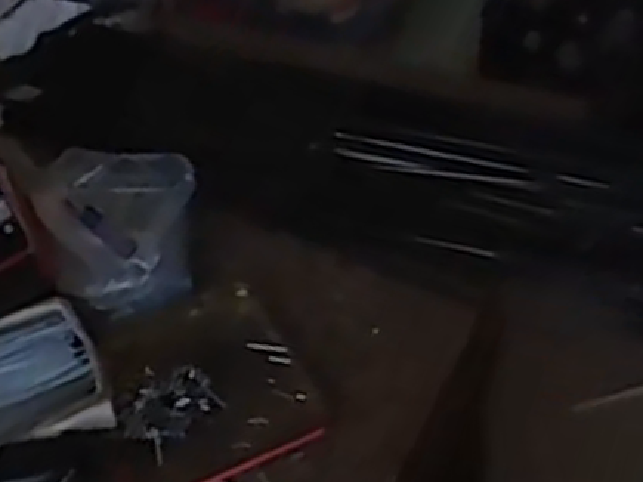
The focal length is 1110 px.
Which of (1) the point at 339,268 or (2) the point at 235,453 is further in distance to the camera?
(1) the point at 339,268

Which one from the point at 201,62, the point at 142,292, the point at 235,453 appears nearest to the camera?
the point at 235,453

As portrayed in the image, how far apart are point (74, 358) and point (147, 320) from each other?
0.183ft

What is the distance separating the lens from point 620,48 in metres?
1.447

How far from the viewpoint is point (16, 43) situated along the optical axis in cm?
84.8

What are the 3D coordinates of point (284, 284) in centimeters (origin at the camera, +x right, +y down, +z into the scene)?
(-2.2, 2.6, 66.8)

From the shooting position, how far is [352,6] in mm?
958

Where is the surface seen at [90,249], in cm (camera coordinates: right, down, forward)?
(-13.5, 0.5, 65.5)

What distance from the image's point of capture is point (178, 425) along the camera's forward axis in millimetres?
583

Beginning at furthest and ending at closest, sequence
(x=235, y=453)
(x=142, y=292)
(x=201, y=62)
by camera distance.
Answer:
(x=201, y=62) → (x=142, y=292) → (x=235, y=453)

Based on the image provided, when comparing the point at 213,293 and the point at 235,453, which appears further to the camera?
the point at 213,293

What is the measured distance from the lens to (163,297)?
645 mm

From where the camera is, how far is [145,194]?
0.707m

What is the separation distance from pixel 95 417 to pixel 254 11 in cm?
45.8

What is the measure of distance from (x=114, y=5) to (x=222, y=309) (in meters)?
0.340

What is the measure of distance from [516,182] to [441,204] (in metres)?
0.049

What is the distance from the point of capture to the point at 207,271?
67.0cm

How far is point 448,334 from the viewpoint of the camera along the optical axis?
640mm

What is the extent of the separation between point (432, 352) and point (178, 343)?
0.475ft

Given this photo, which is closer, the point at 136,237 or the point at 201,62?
the point at 136,237

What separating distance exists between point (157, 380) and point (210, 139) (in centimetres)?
21.6

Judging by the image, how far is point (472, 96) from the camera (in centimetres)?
77.4

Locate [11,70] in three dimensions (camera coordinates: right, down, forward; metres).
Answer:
(-0.227, -0.125, 0.813)
